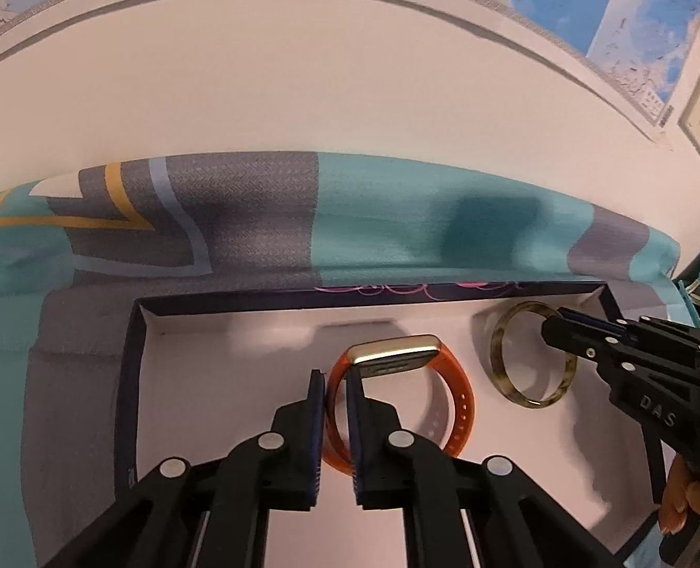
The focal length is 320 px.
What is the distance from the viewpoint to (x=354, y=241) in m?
0.20

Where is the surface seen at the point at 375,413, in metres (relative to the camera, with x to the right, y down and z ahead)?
(0.008, 0.038, 0.088)

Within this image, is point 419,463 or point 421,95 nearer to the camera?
point 419,463

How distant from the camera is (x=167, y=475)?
5.8cm

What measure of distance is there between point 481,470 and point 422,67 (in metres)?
0.18

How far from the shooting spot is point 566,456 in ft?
0.45

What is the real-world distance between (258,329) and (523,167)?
21.0 centimetres

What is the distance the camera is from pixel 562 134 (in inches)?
6.96

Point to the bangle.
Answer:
(502, 372)

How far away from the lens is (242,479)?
2.38 inches

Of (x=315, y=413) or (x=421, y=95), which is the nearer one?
(x=315, y=413)

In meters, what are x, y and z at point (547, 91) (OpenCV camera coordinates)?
(0.129, -0.125, 0.149)

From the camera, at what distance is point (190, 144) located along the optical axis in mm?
149

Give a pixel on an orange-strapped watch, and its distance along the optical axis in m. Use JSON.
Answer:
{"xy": [460, 401], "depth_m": 0.131}

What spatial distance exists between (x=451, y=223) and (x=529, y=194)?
7.3 centimetres

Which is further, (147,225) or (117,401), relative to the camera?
(147,225)

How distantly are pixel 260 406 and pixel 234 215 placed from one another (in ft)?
0.34

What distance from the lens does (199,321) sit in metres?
0.13

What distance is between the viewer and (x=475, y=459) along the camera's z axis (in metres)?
0.13
